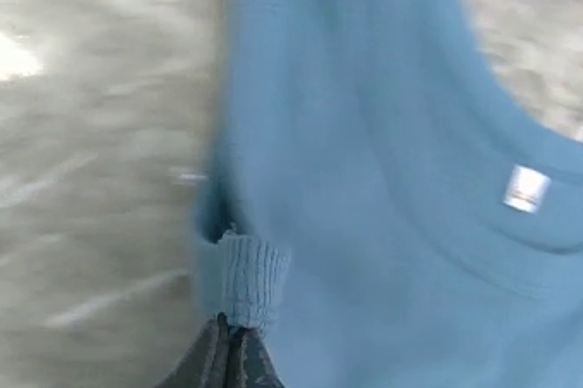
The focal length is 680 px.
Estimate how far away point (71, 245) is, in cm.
22.1
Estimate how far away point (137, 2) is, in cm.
21.2
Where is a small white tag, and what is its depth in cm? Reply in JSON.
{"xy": [526, 188], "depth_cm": 27.5}
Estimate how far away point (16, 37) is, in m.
0.20
